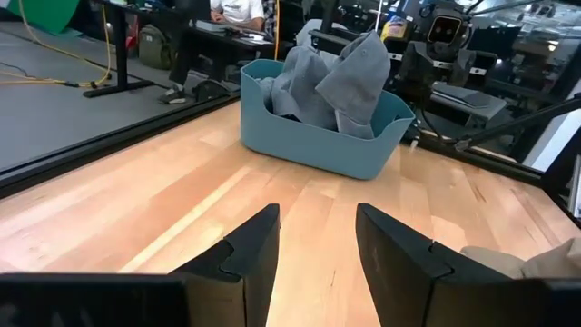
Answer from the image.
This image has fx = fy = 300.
Compute the distance from the fingertips to the blue bin at (x=312, y=141). Measure in mm. Roughly is fine. Just the number.
341
